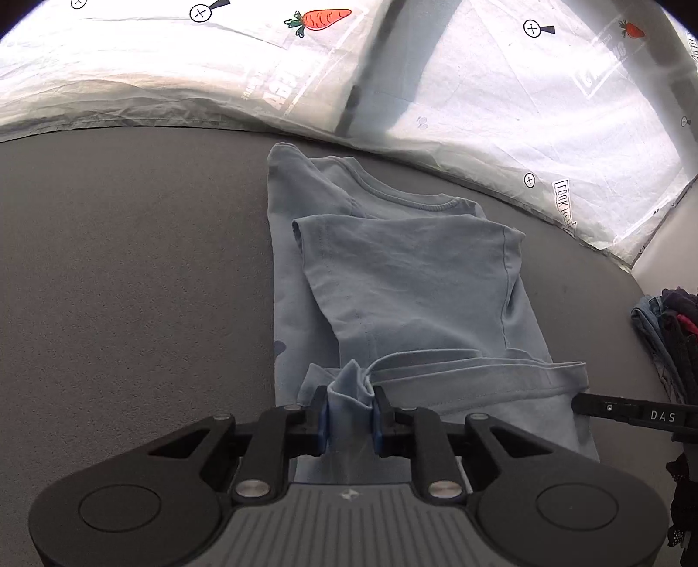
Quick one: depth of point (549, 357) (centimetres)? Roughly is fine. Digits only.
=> 25
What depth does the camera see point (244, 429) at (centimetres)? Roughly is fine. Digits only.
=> 9
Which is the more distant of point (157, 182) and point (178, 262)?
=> point (157, 182)
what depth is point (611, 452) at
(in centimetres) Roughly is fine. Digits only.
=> 25
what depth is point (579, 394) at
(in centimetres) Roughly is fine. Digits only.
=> 21
